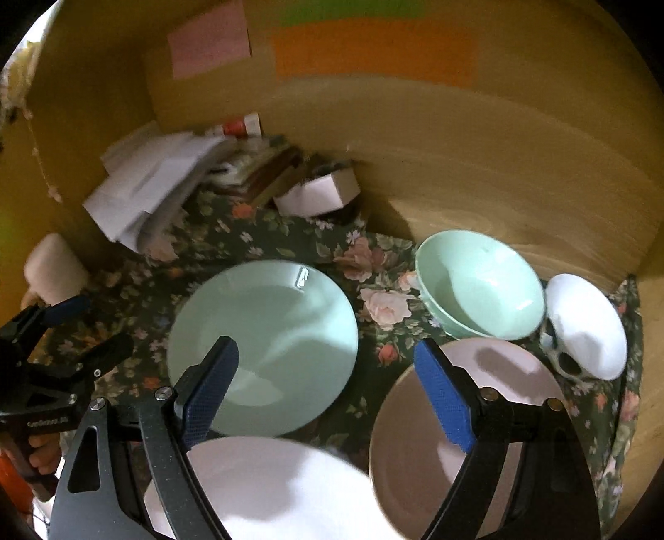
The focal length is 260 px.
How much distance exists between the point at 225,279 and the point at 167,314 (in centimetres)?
8.6

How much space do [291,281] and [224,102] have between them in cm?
25.6

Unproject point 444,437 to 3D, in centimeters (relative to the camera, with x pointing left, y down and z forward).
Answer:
(-9.3, 12.6, 15.5)

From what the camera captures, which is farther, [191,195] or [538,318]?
[191,195]

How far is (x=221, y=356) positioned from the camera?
0.089 metres

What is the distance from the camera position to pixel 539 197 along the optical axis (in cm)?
19.4

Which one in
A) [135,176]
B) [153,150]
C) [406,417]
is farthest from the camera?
[153,150]

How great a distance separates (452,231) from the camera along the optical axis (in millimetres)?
263

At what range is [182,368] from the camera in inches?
8.13

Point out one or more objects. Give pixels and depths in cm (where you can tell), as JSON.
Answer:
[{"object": "pink bowl", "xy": [419, 455], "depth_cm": 14.3}, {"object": "mint bowl", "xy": [477, 287], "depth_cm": 25.7}, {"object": "small white box", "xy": [320, 195], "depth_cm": 23.7}, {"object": "mint plate", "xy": [266, 345], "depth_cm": 22.9}, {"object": "white plate", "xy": [266, 490], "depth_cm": 13.5}, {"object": "white patterned bowl", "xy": [585, 324]}]

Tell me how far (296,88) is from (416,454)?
0.357 m

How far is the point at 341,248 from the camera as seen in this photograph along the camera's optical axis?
0.251 meters

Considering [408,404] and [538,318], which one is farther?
[538,318]

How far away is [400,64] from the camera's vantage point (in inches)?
6.71

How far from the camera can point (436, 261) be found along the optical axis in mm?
261

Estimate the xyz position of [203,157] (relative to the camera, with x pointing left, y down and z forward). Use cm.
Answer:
(11.5, -11.1, 20.4)

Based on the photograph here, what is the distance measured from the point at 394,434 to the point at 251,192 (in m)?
0.232

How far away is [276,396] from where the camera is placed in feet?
0.642
